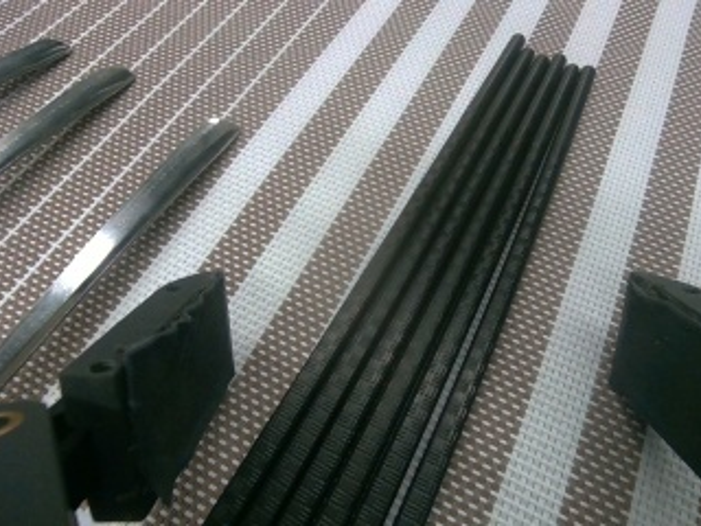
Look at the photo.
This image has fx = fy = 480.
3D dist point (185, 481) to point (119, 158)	9 cm.
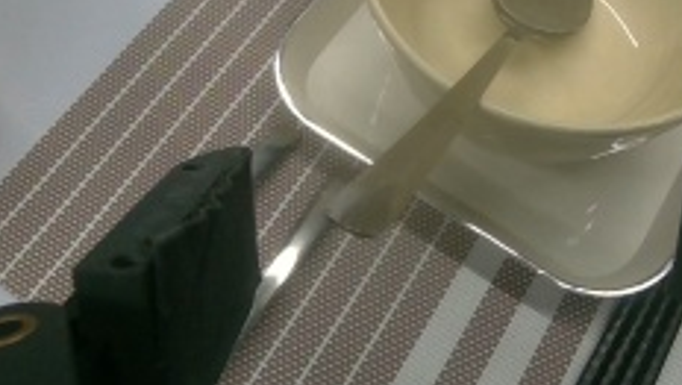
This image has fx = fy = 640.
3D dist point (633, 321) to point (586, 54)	9 cm.
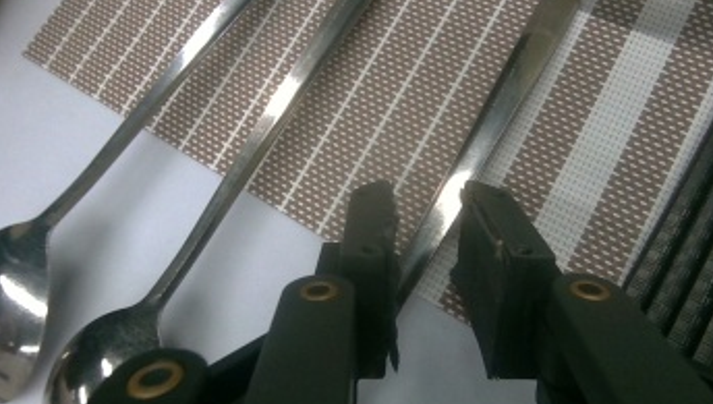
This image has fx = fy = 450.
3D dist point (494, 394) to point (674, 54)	10 cm.
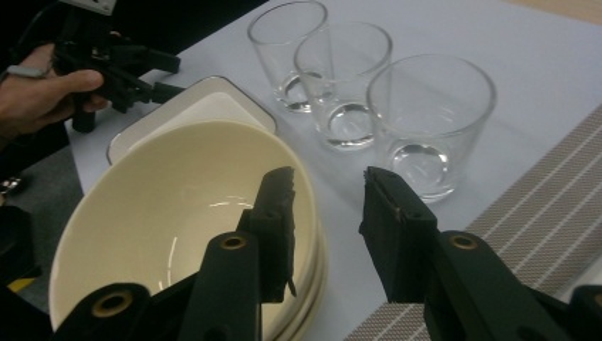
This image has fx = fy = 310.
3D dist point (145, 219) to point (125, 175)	3 cm.
